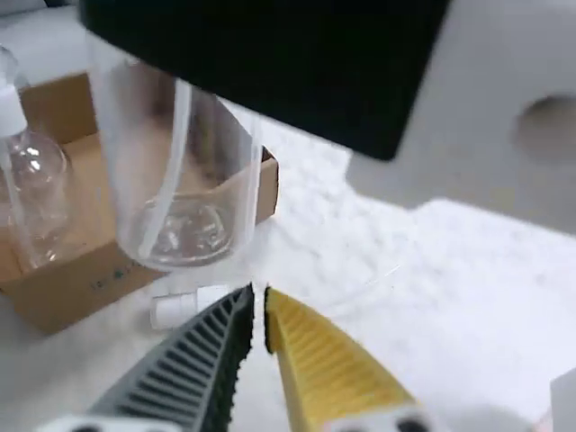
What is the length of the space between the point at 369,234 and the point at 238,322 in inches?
6.55

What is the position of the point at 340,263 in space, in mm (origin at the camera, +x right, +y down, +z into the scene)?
(32, 28, 249)

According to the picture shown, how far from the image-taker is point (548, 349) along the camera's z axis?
0.728 feet

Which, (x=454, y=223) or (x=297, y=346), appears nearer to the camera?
(x=297, y=346)

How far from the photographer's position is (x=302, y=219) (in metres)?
0.267

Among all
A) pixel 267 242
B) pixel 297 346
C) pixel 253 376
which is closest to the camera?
pixel 297 346

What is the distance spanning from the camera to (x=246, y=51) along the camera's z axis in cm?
6.4

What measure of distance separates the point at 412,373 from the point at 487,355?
4.3cm

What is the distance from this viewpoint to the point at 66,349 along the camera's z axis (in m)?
0.214

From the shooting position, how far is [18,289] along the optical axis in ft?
0.609

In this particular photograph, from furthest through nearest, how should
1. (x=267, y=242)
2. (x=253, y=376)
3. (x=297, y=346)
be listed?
(x=267, y=242)
(x=253, y=376)
(x=297, y=346)

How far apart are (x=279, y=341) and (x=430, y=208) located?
197 mm

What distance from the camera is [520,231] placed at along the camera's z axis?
0.266 metres

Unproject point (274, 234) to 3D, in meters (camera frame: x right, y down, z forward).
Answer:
(-0.009, 0.011, 0.260)

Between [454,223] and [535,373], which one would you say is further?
[454,223]

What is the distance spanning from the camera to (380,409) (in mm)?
80

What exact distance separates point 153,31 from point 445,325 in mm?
215

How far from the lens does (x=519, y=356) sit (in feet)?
0.717

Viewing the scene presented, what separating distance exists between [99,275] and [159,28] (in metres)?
0.174

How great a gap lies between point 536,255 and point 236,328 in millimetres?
226

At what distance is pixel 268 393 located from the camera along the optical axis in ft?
0.669

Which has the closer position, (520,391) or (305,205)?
(520,391)

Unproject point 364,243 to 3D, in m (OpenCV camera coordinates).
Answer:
(0.048, 0.016, 0.257)
